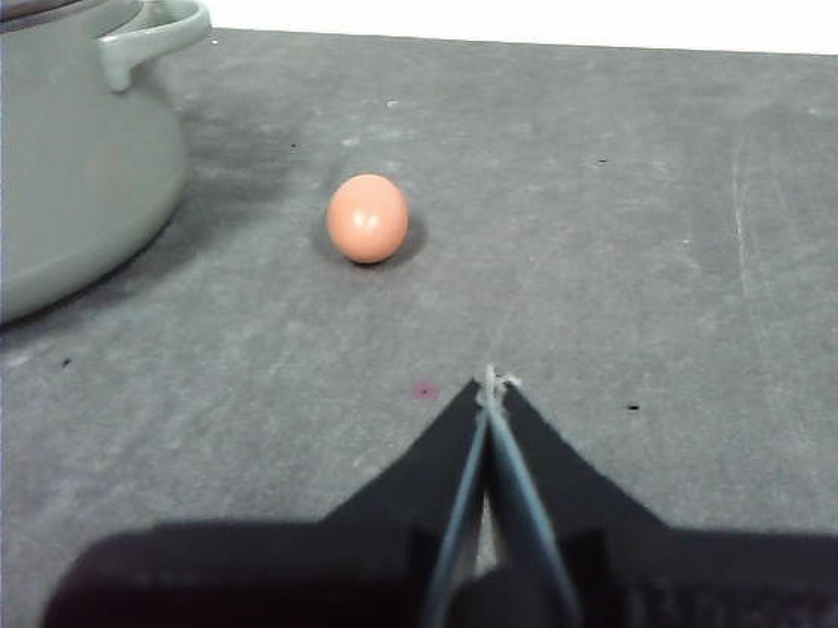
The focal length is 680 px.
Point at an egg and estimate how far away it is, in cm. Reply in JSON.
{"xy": [366, 217], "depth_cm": 35.0}
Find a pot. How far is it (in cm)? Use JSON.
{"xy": [76, 159], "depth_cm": 29.5}
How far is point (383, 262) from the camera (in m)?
0.372
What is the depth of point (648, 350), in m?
0.317
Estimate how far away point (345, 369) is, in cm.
30.1
